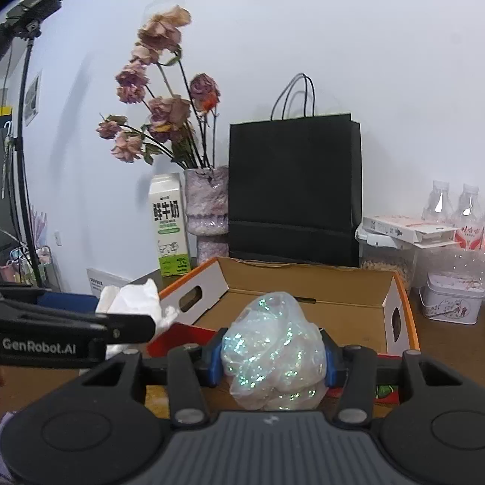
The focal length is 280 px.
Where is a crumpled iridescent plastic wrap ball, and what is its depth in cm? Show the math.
Pixel: (275, 354)
Edge pixels: (221, 352), (325, 350)
Size in the image = √((325 - 221)² + (352 - 350)²) = 104 px
Real size ≈ 4.2 cm
Distance = focal length × real size / size in the image = 280 × 4.2 / 104 = 11.3 cm
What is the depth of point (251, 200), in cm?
52.2
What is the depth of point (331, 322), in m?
0.420
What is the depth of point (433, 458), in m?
0.037
